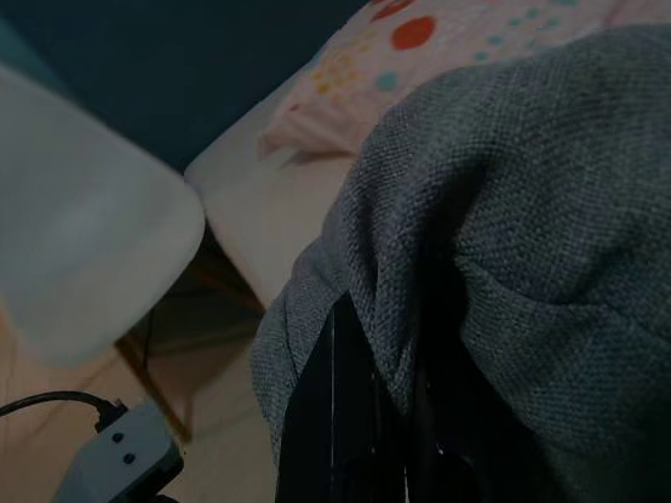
What distance separates the grey pillow seen at 533,255 from the camera?
From the viewpoint of this photo, the grey pillow seen at 533,255 is 7 cm away.
Give the depth of pixel 537,461 relative to the camera.
From the viewpoint of this photo, pixel 537,461 is 7 cm away.
Depth to pixel 439,228, please.
The depth at pixel 439,228 is 7 cm.
How far apart are pixel 141,370 and pixel 436,438 in real space, point to point?
The segment joining pixel 141,370 and pixel 436,438 has a length of 105 cm.
Would you say pixel 141,370 lies more than 40 cm from where the camera is?
Yes.
From where the camera stands, is pixel 311,464 or pixel 307,125 closer?
For pixel 311,464 versus pixel 307,125, closer to the camera is pixel 311,464.
Which is nearest the camera out of pixel 436,438 and pixel 326,129?
Between pixel 436,438 and pixel 326,129, the lens is nearest to pixel 436,438.
